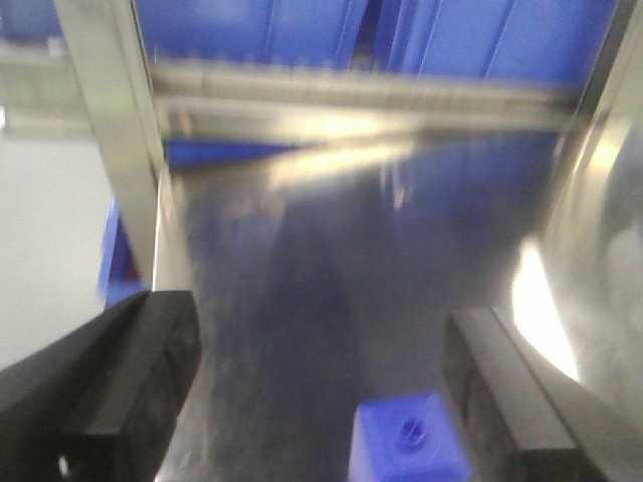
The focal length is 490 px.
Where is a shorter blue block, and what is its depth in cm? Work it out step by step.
Pixel: (405, 436)
Edges: (353, 436), (457, 436)
Size in pixels = 457 − 353 = 104 px
Actual size ≈ 5.3 cm
Depth = focal length × actual size ÷ size in pixels = 490 × 5.3 ÷ 104 = 25.0 cm
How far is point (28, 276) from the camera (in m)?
1.395
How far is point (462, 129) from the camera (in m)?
0.671
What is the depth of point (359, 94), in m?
0.626
